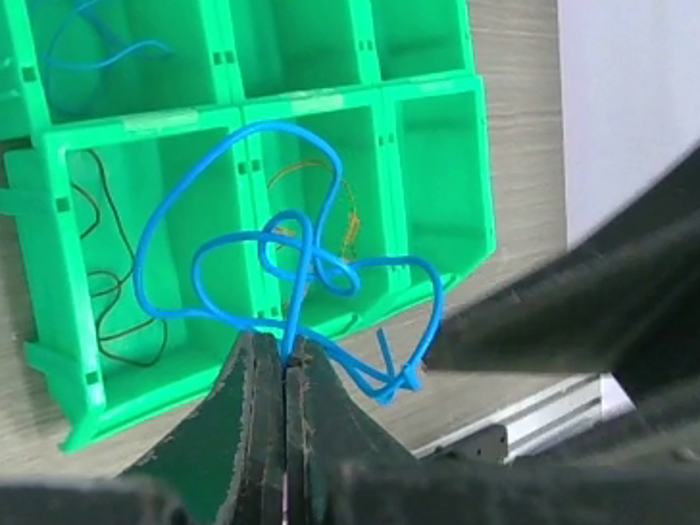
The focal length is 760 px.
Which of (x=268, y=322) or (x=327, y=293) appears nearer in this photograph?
(x=268, y=322)

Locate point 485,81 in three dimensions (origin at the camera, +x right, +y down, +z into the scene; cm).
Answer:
(13.1, -17.6, 74.5)

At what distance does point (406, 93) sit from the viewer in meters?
0.529

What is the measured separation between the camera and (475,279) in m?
0.746

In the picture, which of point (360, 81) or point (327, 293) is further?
point (327, 293)

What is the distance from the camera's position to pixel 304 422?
3.77 inches

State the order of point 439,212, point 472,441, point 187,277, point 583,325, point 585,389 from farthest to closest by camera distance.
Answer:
point 585,389, point 472,441, point 439,212, point 187,277, point 583,325

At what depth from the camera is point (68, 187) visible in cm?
35.5

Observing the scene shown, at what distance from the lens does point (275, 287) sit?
0.459 metres

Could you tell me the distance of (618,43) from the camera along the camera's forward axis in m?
0.832

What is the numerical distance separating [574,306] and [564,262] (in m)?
0.012

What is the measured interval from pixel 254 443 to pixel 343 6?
0.452 meters

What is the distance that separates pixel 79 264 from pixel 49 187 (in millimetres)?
40

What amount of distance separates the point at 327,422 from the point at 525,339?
0.101 metres

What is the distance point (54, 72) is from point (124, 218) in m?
0.096

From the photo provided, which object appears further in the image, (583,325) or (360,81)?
(360,81)

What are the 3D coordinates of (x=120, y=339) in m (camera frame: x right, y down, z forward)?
(-0.145, 0.049, 0.468)

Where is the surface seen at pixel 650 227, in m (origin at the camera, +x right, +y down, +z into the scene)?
(0.071, -0.008, 0.182)

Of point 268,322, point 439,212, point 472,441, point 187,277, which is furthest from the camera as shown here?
point 472,441

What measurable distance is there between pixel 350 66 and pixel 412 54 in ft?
0.400

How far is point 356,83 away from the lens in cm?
50.7

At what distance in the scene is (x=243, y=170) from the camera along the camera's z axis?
0.433 metres

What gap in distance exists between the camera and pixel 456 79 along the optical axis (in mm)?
571
